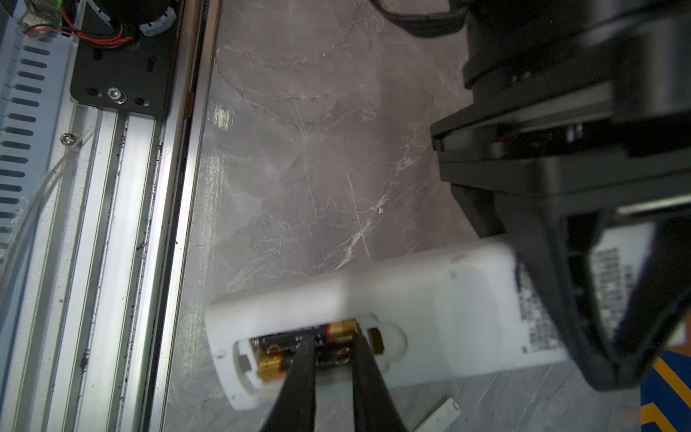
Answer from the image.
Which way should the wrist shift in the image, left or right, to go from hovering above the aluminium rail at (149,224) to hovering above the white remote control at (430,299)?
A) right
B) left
A
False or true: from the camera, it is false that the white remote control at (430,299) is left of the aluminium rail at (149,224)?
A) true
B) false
A
